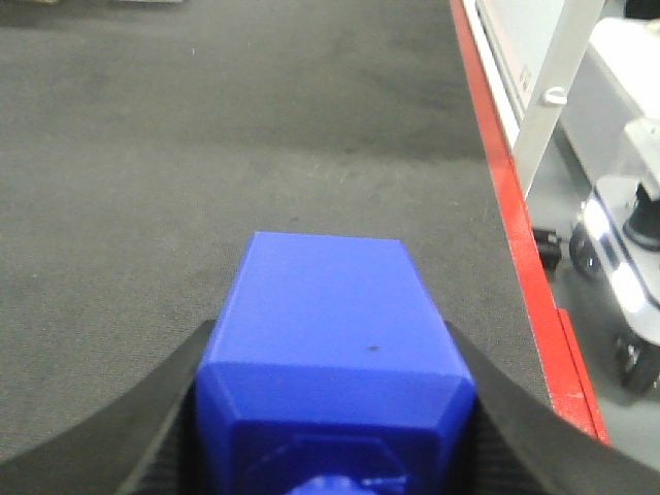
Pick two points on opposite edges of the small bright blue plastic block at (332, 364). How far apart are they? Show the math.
Actual span ~ 4.6 cm
Edge pixels: (201, 364), (464, 364)
Span in the image = 464 - 201 = 263 px
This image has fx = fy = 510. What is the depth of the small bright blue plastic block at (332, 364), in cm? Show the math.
Distance = focal length * actual span / span in the image = 510 * 4.6 / 263 = 8.9 cm
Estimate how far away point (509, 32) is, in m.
0.806
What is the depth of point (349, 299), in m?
0.110
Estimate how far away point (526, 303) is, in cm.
48.3
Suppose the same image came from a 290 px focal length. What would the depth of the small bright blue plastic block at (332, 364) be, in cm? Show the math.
Distance = focal length * actual span / span in the image = 290 * 4.6 / 263 = 5.1 cm
